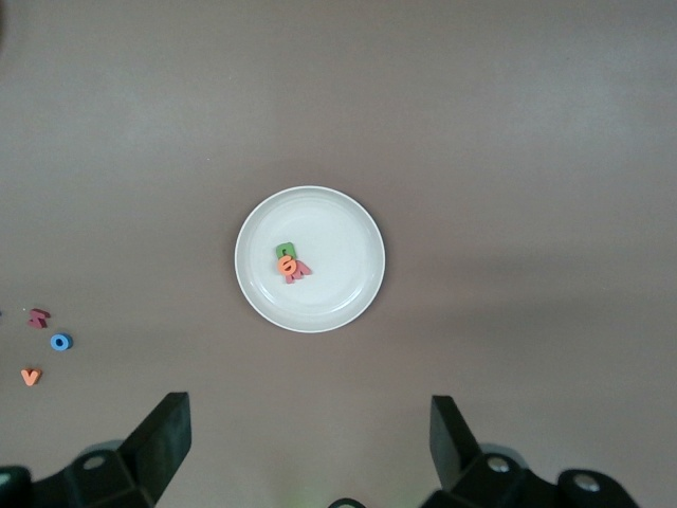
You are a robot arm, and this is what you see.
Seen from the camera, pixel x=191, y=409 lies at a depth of 612 millimetres.
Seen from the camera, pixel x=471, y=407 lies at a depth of 613 millimetres.
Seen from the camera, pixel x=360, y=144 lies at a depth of 536 millimetres.
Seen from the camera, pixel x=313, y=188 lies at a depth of 523 millimetres.
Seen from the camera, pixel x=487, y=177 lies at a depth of 546 millimetres.
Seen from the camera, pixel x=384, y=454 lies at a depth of 630 millimetres.
